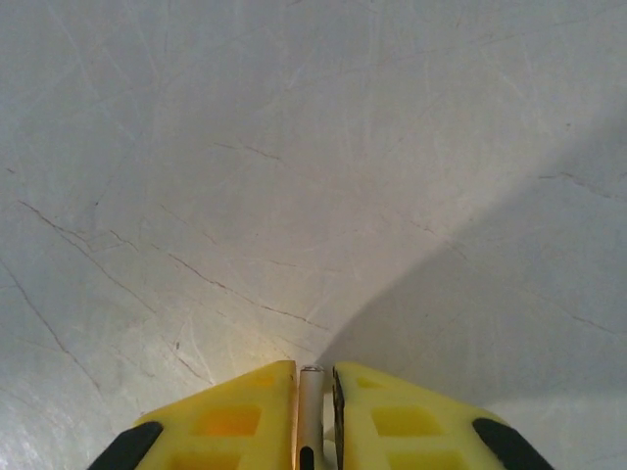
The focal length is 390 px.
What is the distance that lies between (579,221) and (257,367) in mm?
83

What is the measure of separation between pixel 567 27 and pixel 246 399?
10.4cm

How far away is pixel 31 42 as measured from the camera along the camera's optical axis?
0.102 meters

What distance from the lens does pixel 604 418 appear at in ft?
0.281

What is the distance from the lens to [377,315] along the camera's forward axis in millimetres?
92

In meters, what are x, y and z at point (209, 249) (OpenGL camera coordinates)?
(-0.025, -0.003, -0.097)

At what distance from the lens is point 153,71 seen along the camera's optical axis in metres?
0.098

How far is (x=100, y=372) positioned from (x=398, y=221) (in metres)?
0.087

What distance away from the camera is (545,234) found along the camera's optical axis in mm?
86

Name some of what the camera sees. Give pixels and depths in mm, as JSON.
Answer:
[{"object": "bare table", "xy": [294, 147], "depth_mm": 93}]

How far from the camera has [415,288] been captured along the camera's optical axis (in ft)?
0.297

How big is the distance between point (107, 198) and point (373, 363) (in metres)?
0.080

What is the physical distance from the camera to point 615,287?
0.278 ft

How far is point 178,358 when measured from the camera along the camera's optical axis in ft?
0.325

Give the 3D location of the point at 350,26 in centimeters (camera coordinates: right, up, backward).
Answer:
(1.0, 5.0, -9.1)
